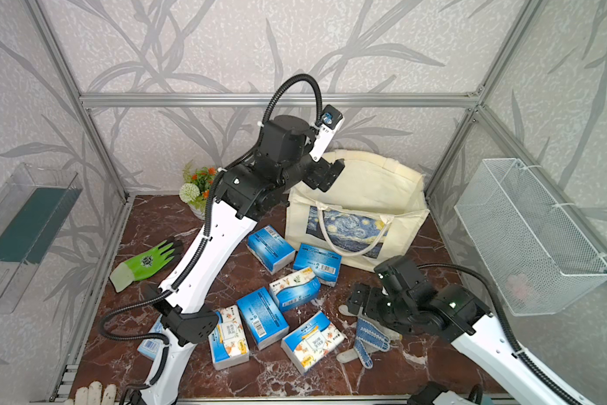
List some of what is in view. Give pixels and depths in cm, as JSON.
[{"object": "white wire mesh basket", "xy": [539, 255], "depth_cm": 63.7}, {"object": "green black work glove", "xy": [153, 262], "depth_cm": 102.2}]
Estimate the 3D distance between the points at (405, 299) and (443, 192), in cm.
82.0
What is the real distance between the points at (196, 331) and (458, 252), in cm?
97.5
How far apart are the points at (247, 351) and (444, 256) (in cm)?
71.8
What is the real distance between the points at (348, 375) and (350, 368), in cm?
1.9
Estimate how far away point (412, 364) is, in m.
0.838
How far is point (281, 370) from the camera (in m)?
0.830
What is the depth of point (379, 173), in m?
0.964
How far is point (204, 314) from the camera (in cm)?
54.2
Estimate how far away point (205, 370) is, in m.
0.830
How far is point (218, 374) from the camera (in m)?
0.822
